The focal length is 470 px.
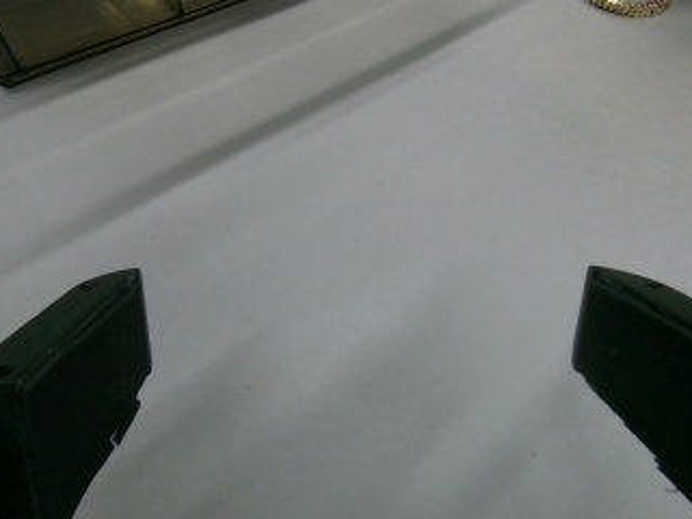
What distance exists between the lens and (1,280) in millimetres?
129

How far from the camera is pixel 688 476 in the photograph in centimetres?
7.3

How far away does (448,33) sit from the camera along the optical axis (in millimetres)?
224

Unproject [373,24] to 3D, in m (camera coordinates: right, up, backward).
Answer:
(0.012, 0.112, -0.223)

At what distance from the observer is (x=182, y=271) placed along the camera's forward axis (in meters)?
0.137

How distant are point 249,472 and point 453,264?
3.31 inches

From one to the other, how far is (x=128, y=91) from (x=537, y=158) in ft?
0.527

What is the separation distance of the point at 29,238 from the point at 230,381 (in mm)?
80

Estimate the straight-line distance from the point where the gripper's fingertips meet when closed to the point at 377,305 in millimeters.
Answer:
27

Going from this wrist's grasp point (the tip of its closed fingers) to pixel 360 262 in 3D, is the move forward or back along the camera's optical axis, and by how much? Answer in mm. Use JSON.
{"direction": "forward", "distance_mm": 32}

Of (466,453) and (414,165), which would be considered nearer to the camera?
(466,453)

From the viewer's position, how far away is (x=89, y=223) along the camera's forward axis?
0.471 feet

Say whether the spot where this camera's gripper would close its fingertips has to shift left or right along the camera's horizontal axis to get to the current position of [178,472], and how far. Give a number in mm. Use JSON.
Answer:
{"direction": "left", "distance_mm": 41}

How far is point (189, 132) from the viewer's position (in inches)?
6.72

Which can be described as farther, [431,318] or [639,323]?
[431,318]

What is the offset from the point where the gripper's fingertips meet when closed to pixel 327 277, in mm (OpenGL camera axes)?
(-8, 1, -28)

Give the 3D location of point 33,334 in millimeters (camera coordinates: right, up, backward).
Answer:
(-44, -11, -62)

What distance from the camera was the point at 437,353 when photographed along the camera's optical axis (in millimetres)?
131

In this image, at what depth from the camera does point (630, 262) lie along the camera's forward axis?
0.512 ft

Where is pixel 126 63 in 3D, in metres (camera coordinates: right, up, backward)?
(-0.093, 0.083, -0.190)

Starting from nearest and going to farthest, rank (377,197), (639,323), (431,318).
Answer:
1. (639,323)
2. (431,318)
3. (377,197)

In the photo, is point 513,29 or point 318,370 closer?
point 318,370

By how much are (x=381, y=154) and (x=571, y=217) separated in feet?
0.225

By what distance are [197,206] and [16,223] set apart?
0.188 ft

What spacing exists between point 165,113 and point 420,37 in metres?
0.122

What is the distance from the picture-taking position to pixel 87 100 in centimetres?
17.6

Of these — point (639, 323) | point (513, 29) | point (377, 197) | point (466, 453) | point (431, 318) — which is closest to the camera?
point (639, 323)
